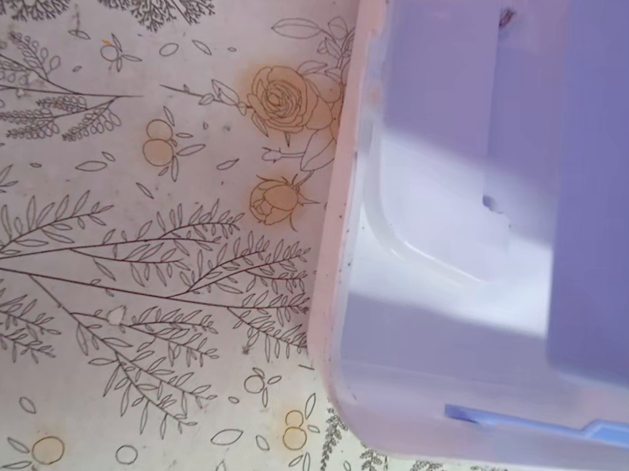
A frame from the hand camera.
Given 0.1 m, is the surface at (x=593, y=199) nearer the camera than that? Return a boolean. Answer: true
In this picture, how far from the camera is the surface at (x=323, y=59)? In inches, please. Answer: Around 7.7 in.
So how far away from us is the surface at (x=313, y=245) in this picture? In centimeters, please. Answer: Around 18.1 cm.
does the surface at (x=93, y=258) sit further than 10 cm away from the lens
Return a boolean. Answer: true
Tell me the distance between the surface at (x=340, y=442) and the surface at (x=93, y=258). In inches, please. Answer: 4.3 in or so.
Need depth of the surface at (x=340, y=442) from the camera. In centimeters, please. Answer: 17.2 cm from the camera.
